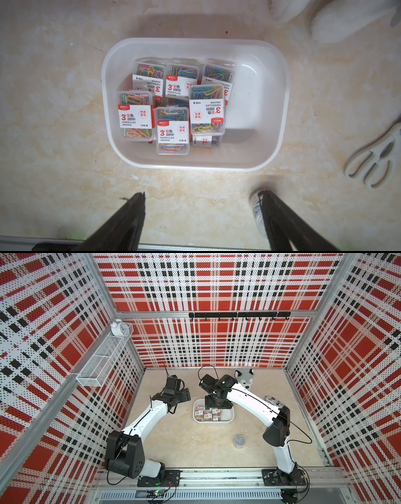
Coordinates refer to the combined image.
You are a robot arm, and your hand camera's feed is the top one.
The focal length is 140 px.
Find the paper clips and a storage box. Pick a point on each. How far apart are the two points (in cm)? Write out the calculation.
Paper clips: pixel (172, 130), depth ≈ 20.8 cm
Storage box: pixel (279, 101), depth ≈ 19.7 cm
Gap in the image plane ≈ 15.7 cm
Depth gap = 20.8 − 19.7 = 1.1 cm
Distance = √(gap in the image plane² + depth gap²) = √(15.7² + 1.1²) = 15.7 cm
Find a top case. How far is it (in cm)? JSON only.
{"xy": [207, 108], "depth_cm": 20.3}
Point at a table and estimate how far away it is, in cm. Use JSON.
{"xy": [65, 173], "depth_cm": 29.0}
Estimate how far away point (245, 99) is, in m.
0.251
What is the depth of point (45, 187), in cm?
29.7
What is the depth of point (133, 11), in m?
0.226
